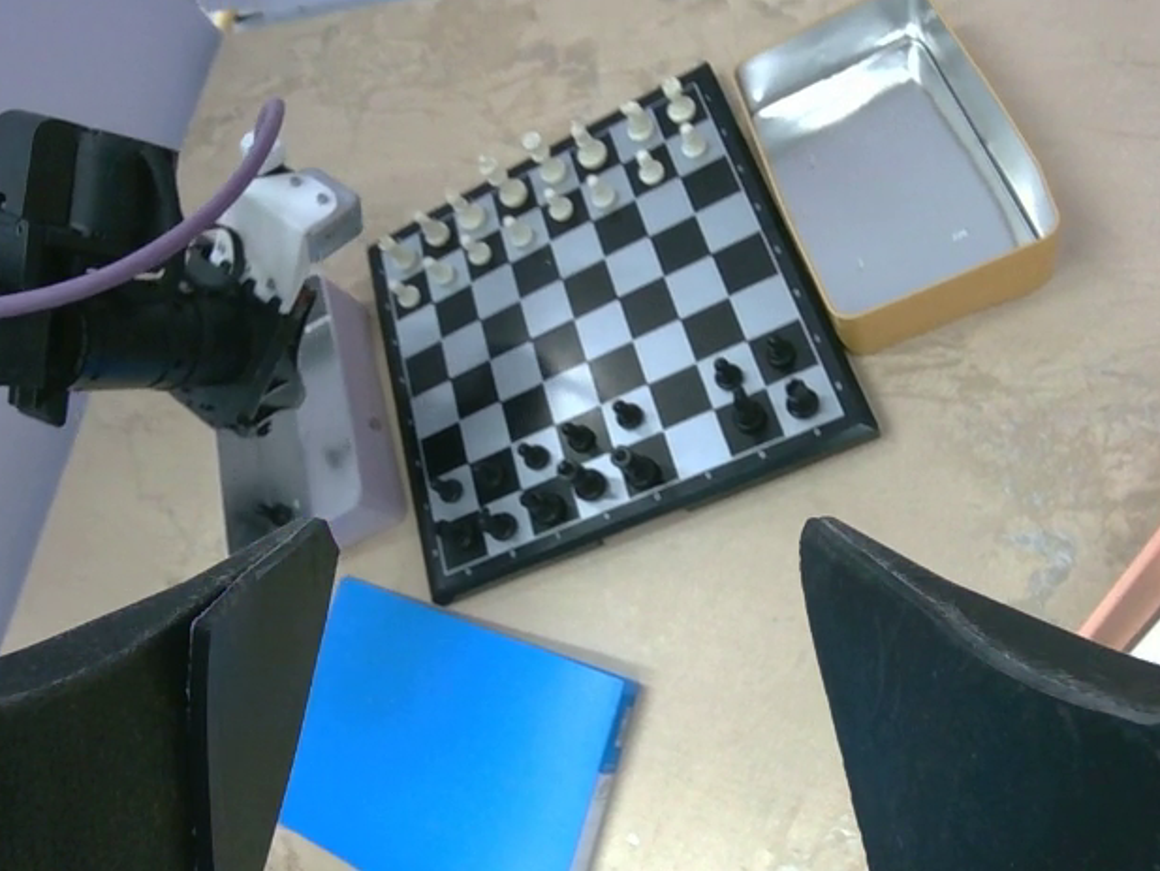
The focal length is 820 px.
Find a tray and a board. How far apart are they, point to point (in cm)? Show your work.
Tray: at (899, 164), depth ≈ 47.9 cm
Board: at (655, 286), depth ≈ 50.7 cm
Gap across the image ≈ 15.7 cm
Depth gap = 50.7 - 47.9 = 2.8 cm
Total distance = √(gap across the image² + depth gap²) = √(15.7² + 2.8²) = 15.9 cm
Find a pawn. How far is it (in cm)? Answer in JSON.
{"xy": [649, 170], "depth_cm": 52.5}
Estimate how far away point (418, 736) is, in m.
0.491
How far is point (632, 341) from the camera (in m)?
0.501
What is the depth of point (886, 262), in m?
0.464
